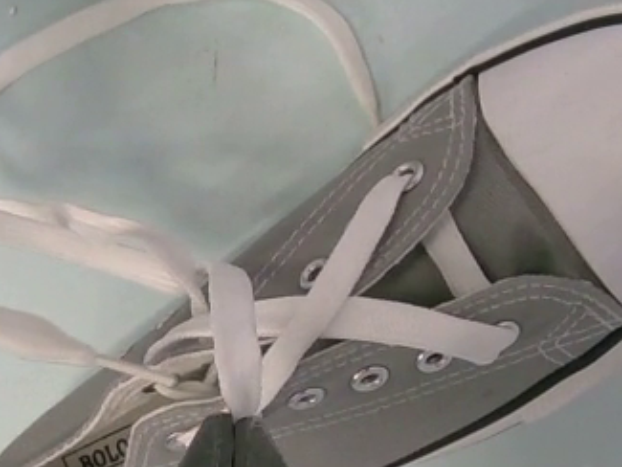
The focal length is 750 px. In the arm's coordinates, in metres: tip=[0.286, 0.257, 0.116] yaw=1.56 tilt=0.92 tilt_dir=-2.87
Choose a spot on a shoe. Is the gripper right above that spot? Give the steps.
Shoe: at (519, 234)
Where the gripper would land: (297, 407)
Gap right in the picture ≈ 0.053 m
Gap up in the picture ≈ 0.043 m
Picture right, in the arm's axes = (cos(yaw), sin(yaw)) = (cos(1.56), sin(1.56)) = (0.011, 1.000)
Picture up, in the arm's axes = (-sin(yaw), cos(yaw)) = (-1.000, 0.011)
Move = gap right × picture right + gap up × picture up = 0.053 × (0.011, 1.000) + 0.043 × (-1.000, 0.011) = (-0.042, 0.053) m
New position = tip + move = (0.286, 0.257) + (-0.042, 0.053) = (0.244, 0.310) m
Distance to move = √((-0.042)² + 0.053²) = 0.068 m
Lined up (within 0.02 m)? 0.068 ≥ 0.02, so no
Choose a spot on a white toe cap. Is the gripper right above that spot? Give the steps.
White toe cap: at (617, 119)
Where the gripper would land: (297, 407)
Gap right in the picture ≈ 0.074 m
Gap up in the picture ≈ 0.068 m
Picture right, in the arm's axes = (cos(yaw), sin(yaw)) = (cos(1.56), sin(1.56)) = (0.011, 1.000)
Picture up, in the arm's axes = (-sin(yaw), cos(yaw)) = (-1.000, 0.011)
Move = gap right × picture right + gap up × picture up = 0.074 × (0.011, 1.000) + 0.068 × (-1.000, 0.011) = (-0.067, 0.075) m
New position = tip + move = (0.286, 0.257) + (-0.067, 0.075) = (0.219, 0.332) m
Distance to move = √((-0.067)² + 0.075²) = 0.101 m
Lined up (within 0.02 m)? 0.101 ≥ 0.02, so no
